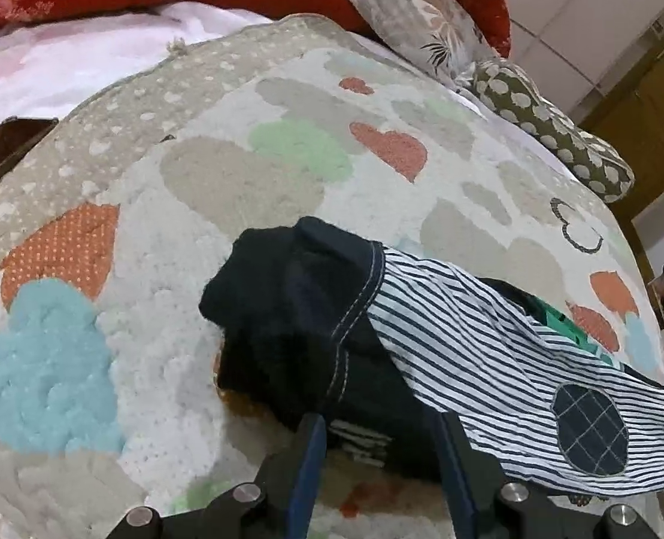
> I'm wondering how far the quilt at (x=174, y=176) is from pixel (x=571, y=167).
0.750 m
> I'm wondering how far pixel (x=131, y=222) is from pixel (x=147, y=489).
0.155 m
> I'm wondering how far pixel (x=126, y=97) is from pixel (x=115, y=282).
0.206 m
